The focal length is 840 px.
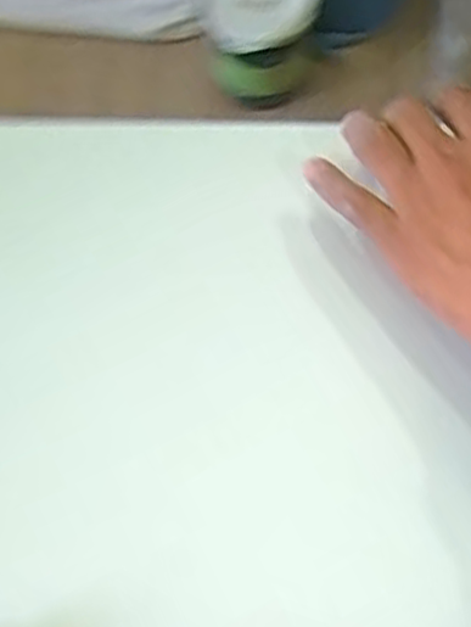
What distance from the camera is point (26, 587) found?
0.47 m

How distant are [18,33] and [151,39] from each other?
0.25 metres

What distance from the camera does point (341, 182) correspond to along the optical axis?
0.41 meters

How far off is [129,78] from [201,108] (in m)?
0.17

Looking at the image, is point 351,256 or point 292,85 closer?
point 351,256

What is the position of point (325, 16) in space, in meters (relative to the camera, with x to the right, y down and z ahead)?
(0.162, -0.535, 1.462)

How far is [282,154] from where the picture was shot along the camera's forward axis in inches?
18.58

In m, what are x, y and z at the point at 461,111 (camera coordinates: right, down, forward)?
(0.110, -0.098, 0.393)

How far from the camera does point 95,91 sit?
1.66 metres

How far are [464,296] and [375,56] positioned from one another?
4.516ft

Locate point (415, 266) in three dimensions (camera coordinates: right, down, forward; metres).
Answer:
(0.084, -0.022, 0.382)

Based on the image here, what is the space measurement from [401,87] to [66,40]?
687mm

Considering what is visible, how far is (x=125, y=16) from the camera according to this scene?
1614mm

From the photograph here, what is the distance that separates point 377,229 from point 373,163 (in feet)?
0.10

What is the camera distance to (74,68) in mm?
1614

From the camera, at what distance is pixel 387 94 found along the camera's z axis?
5.611 feet

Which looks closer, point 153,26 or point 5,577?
point 5,577

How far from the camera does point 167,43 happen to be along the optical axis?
159.8cm

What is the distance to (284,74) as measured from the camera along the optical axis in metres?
1.51

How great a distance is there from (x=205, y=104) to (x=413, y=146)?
140.5cm
